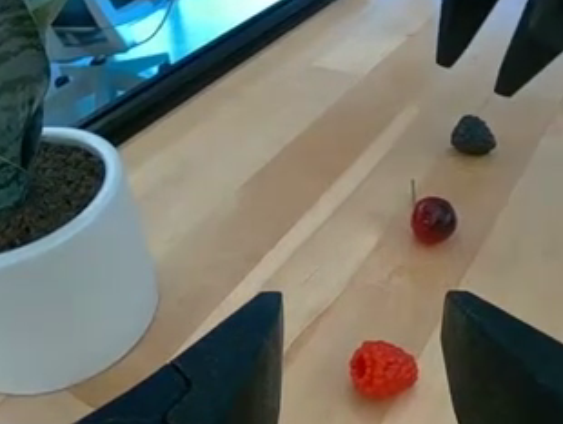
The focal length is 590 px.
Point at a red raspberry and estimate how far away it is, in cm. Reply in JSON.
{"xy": [384, 368], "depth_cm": 22.9}
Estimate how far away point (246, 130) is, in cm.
39.2
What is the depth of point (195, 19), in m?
2.497
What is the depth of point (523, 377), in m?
0.073
